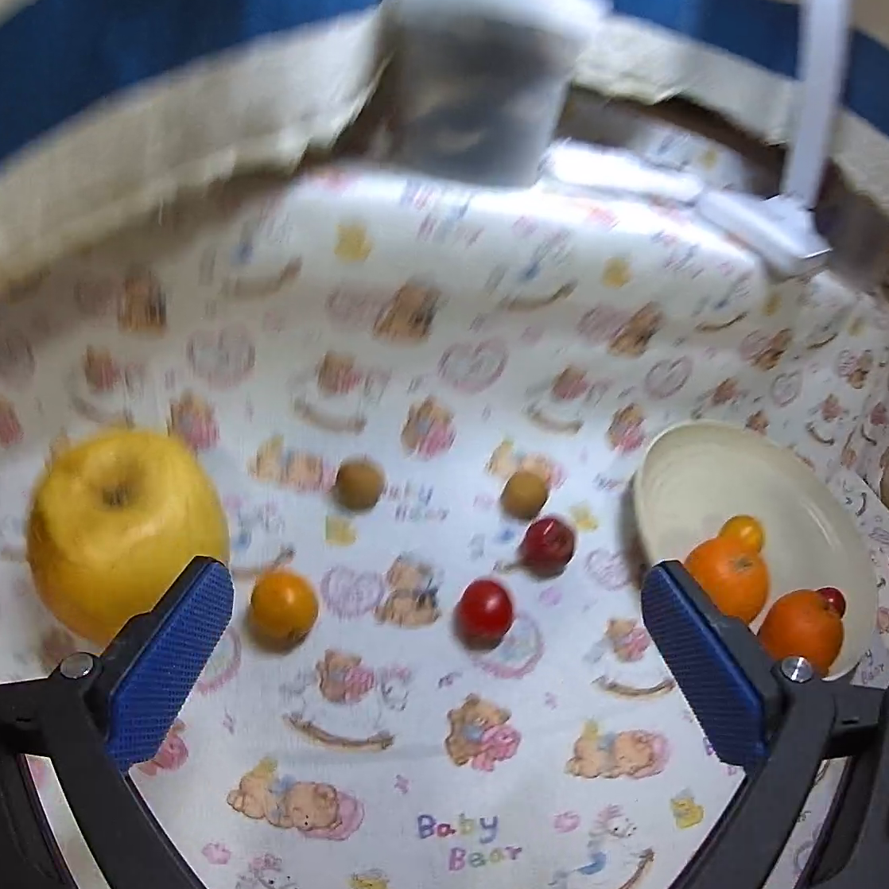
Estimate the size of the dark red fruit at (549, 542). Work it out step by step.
Physical span ≈ 2.8 cm
Edge pixels: (539, 572), (558, 518)
Span in pixels = √((558 − 539)² + (572 − 518)²) = 57 px
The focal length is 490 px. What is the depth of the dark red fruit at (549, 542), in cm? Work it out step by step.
Depth = focal length × physical span ÷ span in pixels = 490 × 2.8 ÷ 57 = 24.1 cm
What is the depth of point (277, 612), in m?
0.176
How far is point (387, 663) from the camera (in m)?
0.187
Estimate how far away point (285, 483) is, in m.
0.251
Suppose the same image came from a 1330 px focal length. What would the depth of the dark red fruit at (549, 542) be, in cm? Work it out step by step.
Depth = focal length × physical span ÷ span in pixels = 1330 × 2.8 ÷ 57 = 65.3 cm
